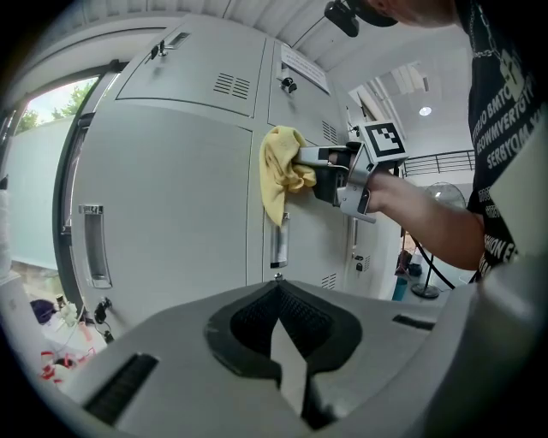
Is pixel (281, 286) nearer than 0.2 m to the camera or not? Return JSON. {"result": true}
How far apart, point to point, are pixel (281, 286) and pixel (369, 124), in meters? Return JSON. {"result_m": 0.238}
How much more depth does pixel (362, 252) have than pixel (223, 207), in meters? Return JSON. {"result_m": 0.259}
Pixel (196, 227) is less than 0.2 m from camera, true? Return JSON. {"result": true}
At what distance from the camera does pixel (200, 208) appear, in meters? Return JSON. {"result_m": 0.169}
Seen from the camera, which is farther off, pixel (360, 246) or pixel (369, 124)? Return JSON. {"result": "pixel (360, 246)"}
